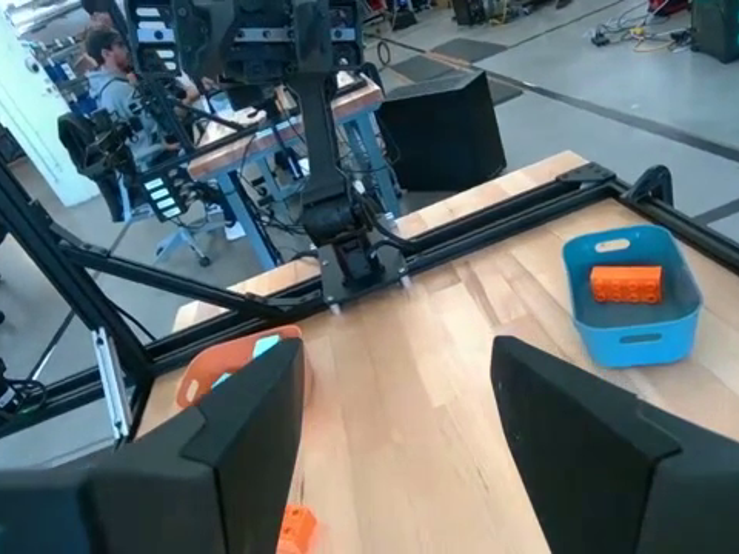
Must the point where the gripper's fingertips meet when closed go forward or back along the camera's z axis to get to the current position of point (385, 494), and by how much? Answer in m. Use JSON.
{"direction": "forward", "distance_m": 0.330}

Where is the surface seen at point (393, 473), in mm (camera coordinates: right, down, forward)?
(22, 178, 454)

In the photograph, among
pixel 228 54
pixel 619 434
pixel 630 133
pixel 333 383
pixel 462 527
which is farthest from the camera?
pixel 630 133

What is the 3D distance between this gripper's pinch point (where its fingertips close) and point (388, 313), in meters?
0.548

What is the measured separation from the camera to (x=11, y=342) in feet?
10.252

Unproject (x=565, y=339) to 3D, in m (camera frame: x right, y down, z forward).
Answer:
(0.201, 0.064, 0.515)

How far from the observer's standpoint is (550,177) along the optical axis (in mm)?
777

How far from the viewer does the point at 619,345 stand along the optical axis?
0.440m

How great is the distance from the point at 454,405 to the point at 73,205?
515.5cm

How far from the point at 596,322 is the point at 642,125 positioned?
257.1cm

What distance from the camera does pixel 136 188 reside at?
6.431 ft

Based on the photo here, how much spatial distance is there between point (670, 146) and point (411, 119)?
1236 mm

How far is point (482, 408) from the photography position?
48.0cm

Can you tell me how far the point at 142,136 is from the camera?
199.5cm

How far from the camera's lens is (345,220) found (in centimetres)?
64.5

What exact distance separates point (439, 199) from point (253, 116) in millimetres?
1113

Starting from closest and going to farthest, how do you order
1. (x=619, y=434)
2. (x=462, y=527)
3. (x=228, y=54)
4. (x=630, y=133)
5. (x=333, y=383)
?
(x=619, y=434) → (x=462, y=527) → (x=228, y=54) → (x=333, y=383) → (x=630, y=133)

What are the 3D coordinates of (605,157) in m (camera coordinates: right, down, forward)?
(1.175, -0.594, 2.487)

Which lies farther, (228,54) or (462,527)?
(228,54)

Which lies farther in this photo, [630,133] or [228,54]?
[630,133]

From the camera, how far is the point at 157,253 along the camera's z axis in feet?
10.513

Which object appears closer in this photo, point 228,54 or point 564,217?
point 228,54

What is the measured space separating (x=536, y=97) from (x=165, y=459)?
12.704ft

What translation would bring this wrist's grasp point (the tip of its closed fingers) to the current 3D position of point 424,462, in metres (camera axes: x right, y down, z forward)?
(0.041, 0.150, 0.343)

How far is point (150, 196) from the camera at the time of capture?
75.02 inches

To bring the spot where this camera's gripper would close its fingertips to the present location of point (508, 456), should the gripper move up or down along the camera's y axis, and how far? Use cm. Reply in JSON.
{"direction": "down", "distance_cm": 13.6}

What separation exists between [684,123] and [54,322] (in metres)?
3.808
